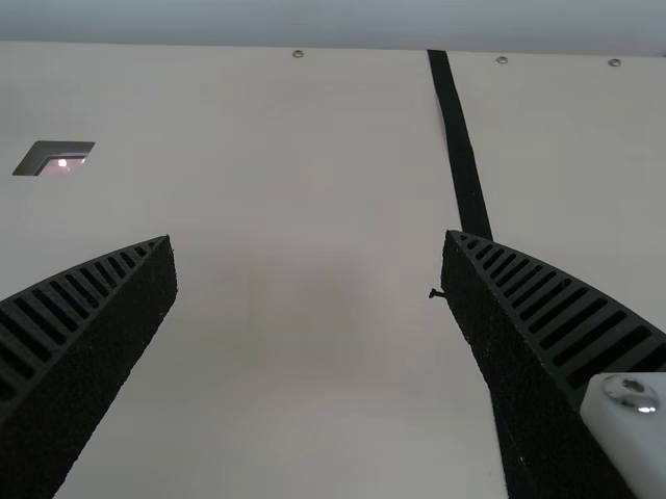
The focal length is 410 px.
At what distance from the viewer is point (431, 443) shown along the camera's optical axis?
9.68 inches

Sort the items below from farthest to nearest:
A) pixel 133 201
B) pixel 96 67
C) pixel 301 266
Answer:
pixel 96 67 > pixel 133 201 > pixel 301 266

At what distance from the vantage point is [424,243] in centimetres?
33.5

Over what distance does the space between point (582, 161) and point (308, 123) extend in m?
0.275

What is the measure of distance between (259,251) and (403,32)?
15.41 inches

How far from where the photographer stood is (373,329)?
0.290 meters

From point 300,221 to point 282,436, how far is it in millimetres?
170

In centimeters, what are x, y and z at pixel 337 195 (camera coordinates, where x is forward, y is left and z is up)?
(36.6, -0.3, 4.7)

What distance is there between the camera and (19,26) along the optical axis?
55.1cm

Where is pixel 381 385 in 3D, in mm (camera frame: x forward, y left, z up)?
(266, -31, -89)

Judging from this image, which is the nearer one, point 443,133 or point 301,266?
point 301,266

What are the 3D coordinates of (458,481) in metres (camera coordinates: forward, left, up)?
(0.234, -0.072, -0.134)

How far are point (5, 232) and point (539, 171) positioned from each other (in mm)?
477

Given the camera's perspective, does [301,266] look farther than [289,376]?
Yes

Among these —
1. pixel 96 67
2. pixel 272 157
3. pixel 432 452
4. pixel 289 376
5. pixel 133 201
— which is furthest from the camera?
pixel 96 67

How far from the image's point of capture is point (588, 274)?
0.318 metres

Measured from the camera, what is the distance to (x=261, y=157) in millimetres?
396

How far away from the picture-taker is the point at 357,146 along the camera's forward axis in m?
0.406

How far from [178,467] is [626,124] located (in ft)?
1.700

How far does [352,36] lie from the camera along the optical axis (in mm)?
550

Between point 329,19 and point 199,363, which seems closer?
point 199,363

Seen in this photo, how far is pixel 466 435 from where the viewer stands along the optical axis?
249mm

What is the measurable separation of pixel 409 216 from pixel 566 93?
27.7 centimetres
